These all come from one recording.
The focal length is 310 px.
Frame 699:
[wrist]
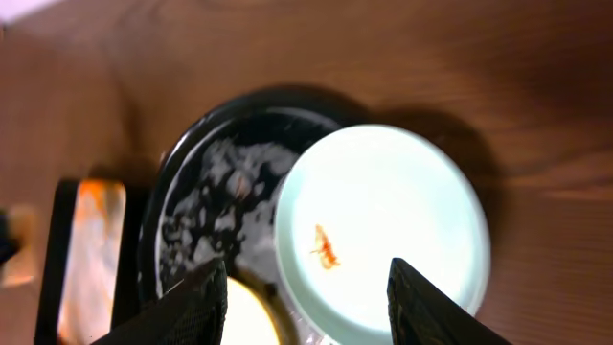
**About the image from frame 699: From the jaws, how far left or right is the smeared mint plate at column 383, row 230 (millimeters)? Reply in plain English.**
For the smeared mint plate at column 383, row 230: 67 mm to the right.

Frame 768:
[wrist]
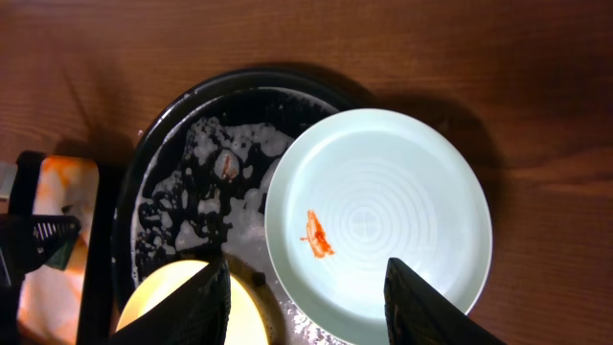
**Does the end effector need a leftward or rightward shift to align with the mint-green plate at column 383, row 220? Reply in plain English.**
For the mint-green plate at column 383, row 220, it's right.

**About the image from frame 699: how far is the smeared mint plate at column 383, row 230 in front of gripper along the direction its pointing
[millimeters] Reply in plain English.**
Roughly 149 mm ahead of the tips.

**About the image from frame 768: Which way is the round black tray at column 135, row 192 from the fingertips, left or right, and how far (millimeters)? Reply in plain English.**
It comes to 210 mm to the left.

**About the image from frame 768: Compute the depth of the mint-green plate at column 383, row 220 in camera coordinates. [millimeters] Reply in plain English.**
About 256 mm from the camera.

